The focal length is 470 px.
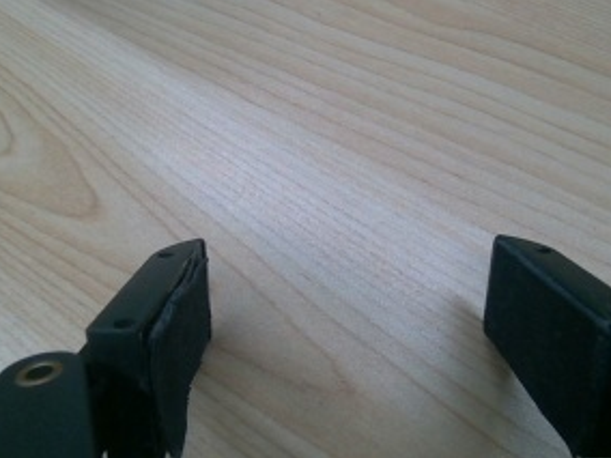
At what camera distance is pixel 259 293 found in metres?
0.112

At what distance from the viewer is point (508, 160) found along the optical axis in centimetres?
13.2

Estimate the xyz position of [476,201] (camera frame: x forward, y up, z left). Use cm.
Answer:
(12.5, 0.7, -4.6)

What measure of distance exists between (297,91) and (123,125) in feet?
0.176

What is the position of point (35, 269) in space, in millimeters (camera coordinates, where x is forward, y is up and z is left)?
(116, -10, 67)

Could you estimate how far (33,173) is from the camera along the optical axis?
13.1 cm

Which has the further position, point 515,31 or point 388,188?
point 515,31

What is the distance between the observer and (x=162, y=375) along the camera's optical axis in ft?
0.216

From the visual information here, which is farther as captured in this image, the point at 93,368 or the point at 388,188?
the point at 388,188

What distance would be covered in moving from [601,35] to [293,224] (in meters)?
0.129

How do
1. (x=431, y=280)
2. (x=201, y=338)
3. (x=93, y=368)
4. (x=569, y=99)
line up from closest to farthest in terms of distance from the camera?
1. (x=93, y=368)
2. (x=201, y=338)
3. (x=431, y=280)
4. (x=569, y=99)

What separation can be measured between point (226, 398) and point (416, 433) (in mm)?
40

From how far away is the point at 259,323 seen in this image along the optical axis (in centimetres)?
10.8

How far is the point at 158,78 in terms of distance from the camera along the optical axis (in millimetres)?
150

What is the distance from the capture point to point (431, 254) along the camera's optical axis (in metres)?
0.116

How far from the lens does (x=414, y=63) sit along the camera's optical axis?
15.2 centimetres

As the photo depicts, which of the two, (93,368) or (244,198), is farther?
(244,198)

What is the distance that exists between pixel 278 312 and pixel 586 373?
6.4cm

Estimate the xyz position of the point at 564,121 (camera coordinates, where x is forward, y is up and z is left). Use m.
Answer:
(0.139, 0.032, -0.078)

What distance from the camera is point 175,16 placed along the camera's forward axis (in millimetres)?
167

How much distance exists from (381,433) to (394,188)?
0.205 feet

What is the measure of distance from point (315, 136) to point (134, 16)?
8.6 centimetres

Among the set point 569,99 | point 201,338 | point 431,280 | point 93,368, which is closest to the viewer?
point 93,368
